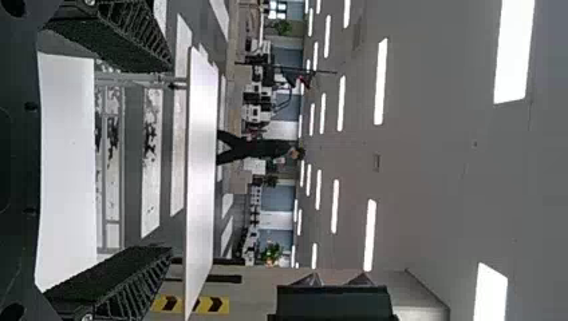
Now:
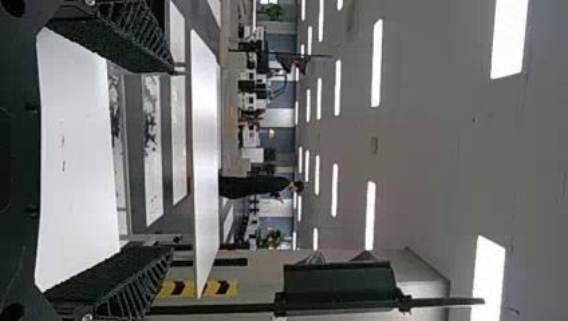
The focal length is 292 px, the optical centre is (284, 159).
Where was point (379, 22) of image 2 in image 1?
[384, 41]
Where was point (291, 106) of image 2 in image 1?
[295, 119]
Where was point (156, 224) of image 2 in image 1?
[150, 236]
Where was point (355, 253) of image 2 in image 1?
[353, 275]
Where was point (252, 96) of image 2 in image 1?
[256, 109]
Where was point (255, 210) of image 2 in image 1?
[255, 222]
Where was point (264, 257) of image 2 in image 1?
[259, 275]
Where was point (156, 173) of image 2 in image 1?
[154, 184]
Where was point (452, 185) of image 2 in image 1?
[453, 208]
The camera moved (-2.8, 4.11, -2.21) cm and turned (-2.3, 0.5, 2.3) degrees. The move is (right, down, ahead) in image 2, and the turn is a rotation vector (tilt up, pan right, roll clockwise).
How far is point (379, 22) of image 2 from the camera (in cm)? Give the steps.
In image 1: (384, 41)
Lens distortion: small
With the camera's turn undone = (384, 41) rotated by (2.3, -0.5, -2.3) degrees = (378, 24)
Disparity in y = 24 − 22 = 2 px, too small to triangulate
Estimated depth ≈ 425.3 cm
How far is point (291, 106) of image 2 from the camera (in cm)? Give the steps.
In image 1: (295, 119)
Lens distortion: small
With the camera's turn undone = (295, 119) rotated by (2.3, -0.5, -2.3) degrees = (291, 107)
Disparity in y = 107 − 106 = 1 px, too small to triangulate
Estimated depth ≈ 1244.2 cm
